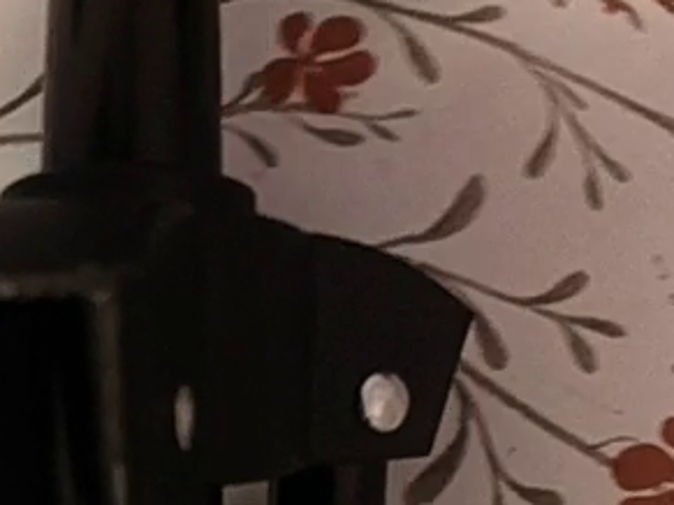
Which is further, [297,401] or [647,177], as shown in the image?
[647,177]

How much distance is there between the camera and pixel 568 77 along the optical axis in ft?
0.345

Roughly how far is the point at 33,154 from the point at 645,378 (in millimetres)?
92

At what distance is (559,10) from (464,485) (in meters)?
0.066

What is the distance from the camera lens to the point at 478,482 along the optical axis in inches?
3.95

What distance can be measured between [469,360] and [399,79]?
3.9 cm

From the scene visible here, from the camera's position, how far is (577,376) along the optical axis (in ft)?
0.330

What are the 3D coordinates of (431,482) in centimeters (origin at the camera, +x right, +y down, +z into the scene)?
(1.3, 3.0, 10.1)

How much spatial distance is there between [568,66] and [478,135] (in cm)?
1.7

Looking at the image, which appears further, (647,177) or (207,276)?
(647,177)

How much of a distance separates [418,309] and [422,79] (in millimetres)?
38

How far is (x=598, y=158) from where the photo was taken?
0.340 feet

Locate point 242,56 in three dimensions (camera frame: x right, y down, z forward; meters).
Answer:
(-0.013, -0.028, 0.110)

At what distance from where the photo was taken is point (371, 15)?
0.109 meters

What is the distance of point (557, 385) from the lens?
101 millimetres

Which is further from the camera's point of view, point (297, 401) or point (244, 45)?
point (244, 45)

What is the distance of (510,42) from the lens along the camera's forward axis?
0.106m

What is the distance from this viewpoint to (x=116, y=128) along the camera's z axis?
68 millimetres

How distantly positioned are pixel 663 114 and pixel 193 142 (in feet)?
0.220

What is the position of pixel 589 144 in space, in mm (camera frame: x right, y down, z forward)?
(34, -15, 104)

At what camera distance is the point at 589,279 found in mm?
102
